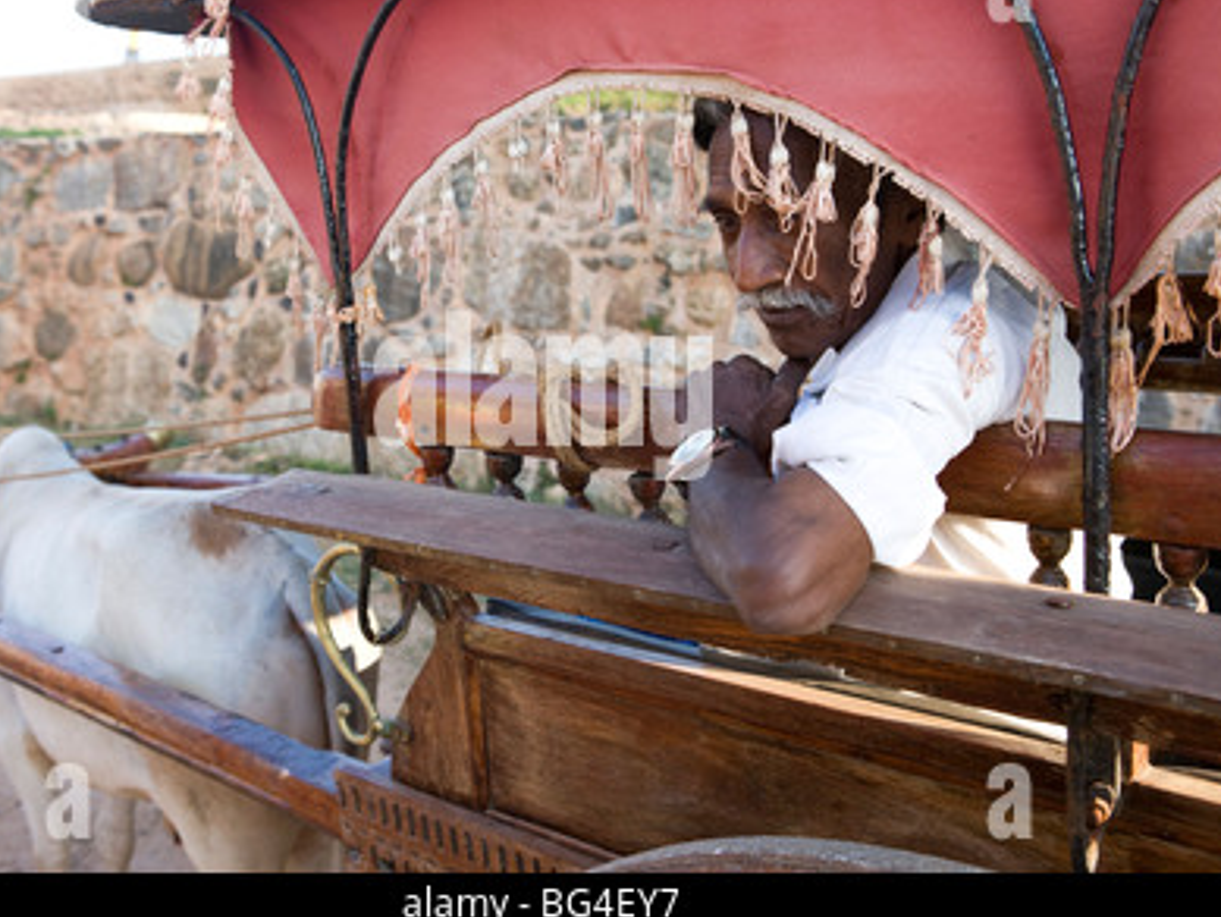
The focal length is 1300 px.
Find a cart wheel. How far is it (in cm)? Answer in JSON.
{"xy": [779, 858], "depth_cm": 147.1}
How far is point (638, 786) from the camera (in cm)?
186.2
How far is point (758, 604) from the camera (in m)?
1.470
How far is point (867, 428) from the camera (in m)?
1.549
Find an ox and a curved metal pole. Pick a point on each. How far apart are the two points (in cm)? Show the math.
Ox: pixel (158, 632), depth ≈ 286.7 cm
Curved metal pole: pixel (306, 120), depth ≈ 208.8 cm
Gap across the image ≈ 104.8 cm
Depth gap = 286.7 - 208.8 = 77.9 cm
Total distance = √(gap across the image² + depth gap²) = √(104.8² + 77.9²) = 130.6 cm
